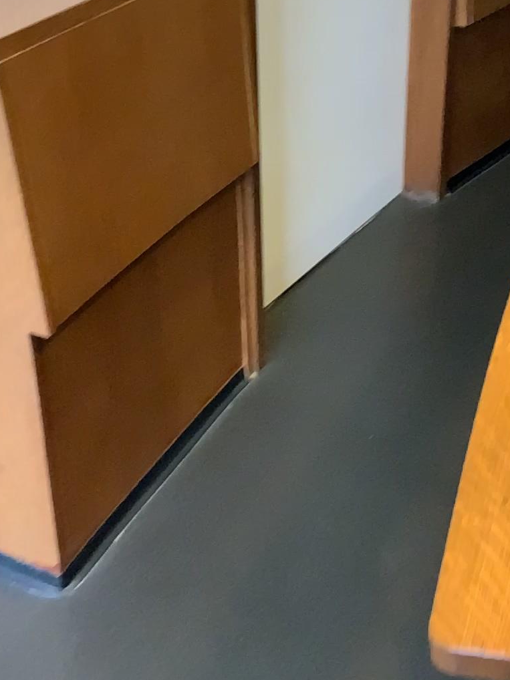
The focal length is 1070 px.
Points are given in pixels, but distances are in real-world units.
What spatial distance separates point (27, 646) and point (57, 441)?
298 mm

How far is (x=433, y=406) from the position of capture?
6.89 ft

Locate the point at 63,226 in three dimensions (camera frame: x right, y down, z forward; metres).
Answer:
(-0.26, -0.16, 1.45)

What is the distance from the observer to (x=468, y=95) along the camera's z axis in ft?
9.35

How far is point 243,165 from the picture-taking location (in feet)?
6.36

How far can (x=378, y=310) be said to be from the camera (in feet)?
7.81

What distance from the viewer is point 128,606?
1.69 meters

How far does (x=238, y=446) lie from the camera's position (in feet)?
6.56

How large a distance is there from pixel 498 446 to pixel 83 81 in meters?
0.86

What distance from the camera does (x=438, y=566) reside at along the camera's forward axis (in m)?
0.71

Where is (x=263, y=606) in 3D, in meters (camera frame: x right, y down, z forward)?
(0.01, 0.40, 1.68)

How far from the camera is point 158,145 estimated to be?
1.64 m

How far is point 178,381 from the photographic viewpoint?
1953mm

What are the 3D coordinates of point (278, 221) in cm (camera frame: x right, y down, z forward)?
(5, -25, 224)
